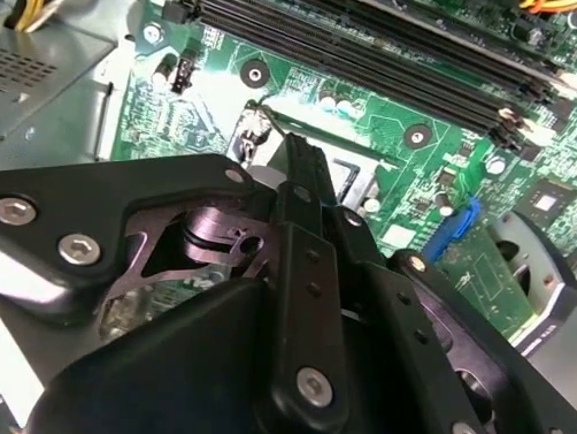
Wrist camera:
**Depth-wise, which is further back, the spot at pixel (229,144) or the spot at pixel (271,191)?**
spot at pixel (229,144)

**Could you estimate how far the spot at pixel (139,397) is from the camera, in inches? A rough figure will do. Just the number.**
2

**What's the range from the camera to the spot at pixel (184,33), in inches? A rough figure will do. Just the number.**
7

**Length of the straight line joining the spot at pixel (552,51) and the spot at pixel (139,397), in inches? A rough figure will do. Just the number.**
7

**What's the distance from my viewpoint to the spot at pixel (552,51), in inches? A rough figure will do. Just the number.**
7

